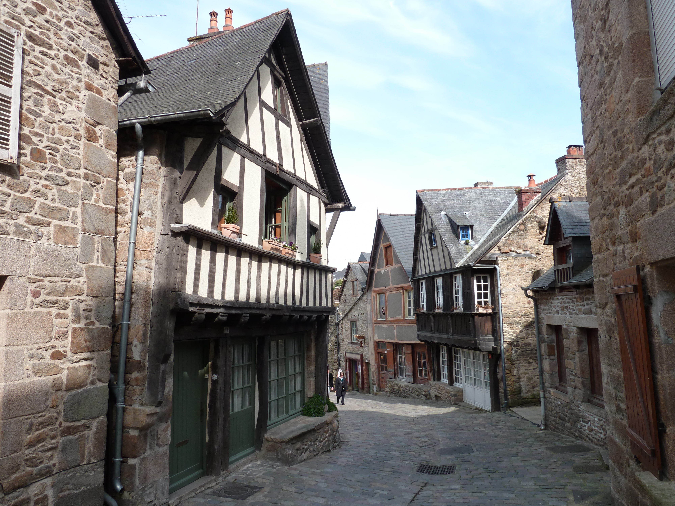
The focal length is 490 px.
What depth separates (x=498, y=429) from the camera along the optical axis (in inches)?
425

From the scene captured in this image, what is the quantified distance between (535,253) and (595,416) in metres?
6.56

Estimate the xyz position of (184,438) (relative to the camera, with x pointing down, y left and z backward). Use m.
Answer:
(2.25, 1.85, -5.93)

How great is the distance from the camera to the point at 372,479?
270 inches

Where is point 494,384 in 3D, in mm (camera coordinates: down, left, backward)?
(3658, -4373, -13633)

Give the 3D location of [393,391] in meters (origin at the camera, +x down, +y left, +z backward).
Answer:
(5.38, -2.17, -18.95)

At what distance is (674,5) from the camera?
335 cm

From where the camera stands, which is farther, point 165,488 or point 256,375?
point 256,375

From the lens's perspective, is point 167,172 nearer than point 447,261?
Yes

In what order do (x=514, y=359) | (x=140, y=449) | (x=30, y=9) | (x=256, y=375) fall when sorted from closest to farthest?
1. (x=30, y=9)
2. (x=140, y=449)
3. (x=256, y=375)
4. (x=514, y=359)

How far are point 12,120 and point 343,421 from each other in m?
10.5

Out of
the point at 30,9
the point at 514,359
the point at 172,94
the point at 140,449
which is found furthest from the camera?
the point at 514,359

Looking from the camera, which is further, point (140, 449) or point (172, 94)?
point (172, 94)

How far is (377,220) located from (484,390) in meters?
8.52

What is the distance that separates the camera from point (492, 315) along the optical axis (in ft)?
45.0

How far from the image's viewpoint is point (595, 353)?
8.56 m

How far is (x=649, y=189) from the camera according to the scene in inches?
145

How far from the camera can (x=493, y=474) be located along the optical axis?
716cm

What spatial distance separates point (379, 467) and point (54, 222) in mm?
5835

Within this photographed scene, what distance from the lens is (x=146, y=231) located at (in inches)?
200

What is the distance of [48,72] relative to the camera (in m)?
4.23

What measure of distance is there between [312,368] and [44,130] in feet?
20.3

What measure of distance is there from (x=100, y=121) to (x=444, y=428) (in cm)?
975
